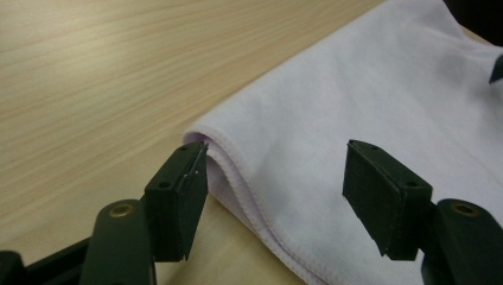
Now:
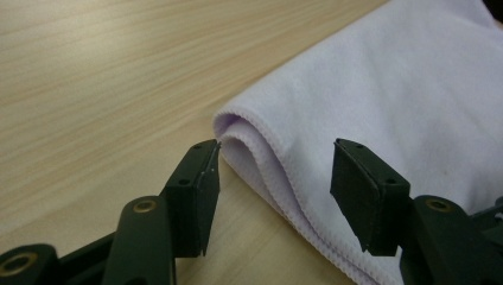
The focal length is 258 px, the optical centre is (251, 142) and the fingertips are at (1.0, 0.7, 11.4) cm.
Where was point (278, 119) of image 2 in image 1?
[243, 135]
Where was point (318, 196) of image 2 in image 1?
[283, 209]
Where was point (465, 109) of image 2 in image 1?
[436, 116]
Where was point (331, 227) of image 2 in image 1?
[295, 239]
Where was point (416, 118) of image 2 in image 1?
[385, 127]
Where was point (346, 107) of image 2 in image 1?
[316, 120]
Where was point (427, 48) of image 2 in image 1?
[399, 58]
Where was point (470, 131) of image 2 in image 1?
[437, 138]
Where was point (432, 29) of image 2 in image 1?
[404, 39]
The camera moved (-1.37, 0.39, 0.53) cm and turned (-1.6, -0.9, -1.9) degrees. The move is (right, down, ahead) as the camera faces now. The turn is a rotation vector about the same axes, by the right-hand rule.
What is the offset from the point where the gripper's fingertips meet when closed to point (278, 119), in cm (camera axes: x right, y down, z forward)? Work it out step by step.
Same point in image 1: (243, 135)
Lens distortion: small
Without the rotation = (243, 135) rotated by (1.6, 0.9, 1.9) degrees = (247, 128)
Disparity in x = 247 - 278 = -31 px
Pixels from centre = 247 - 251 = -4 px
Depth = (focal length × move right - pixels from centre × move ahead) / disparity = (258 × (-1.37) - (-4) × 0.53) / (-31) = (-353.46 - (-2.12)) / (-31) = -351.34 / (-31) = 11.3 cm
Right of the camera = (x - centre x) × depth / focal length = (278 - 251) × 11.3 / 258 = 1.2 cm
Down from the camera = (y - centre y) × depth / focal length = (119 - 142) × 11.3 / 258 = -1.0 cm
From the fingertips = (right, down, depth) - fingertips = (1.2, -1.0, 11.3) - (1.0, 0.7, 11.4) = (0.2, -1.7, -0.1) cm
Between the fingers? maybe
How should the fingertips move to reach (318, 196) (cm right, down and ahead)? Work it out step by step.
Same point in image 1: (283, 209)
Lens distortion: small
Without the rotation = (283, 209) rotated by (1.6, 0.9, 1.9) degrees = (285, 203)
Disparity in x = 285 - 318 = -33 px
Pixels from centre = 285 - 251 = 34 px
Depth = (focal length × move right - pixels from centre × move ahead) / disparity = (258 × (-1.37) - 34 × 0.53) / (-33) = (-353.46 - 18.02) / (-33) = -371.48 / (-33) = 11.3 cm
Right of the camera = (x - centre x) × depth / focal length = (318 - 251) × 11.3 / 258 = 2.9 cm
Down from the camera = (y - centre y) × depth / focal length = (196 - 142) × 11.3 / 258 = 2.4 cm
From the fingertips = (right, down, depth) - fingertips = (2.9, 2.4, 11.3) - (1.0, 0.7, 11.4) = (1.9, 1.7, -0.1) cm
Between the fingers? maybe
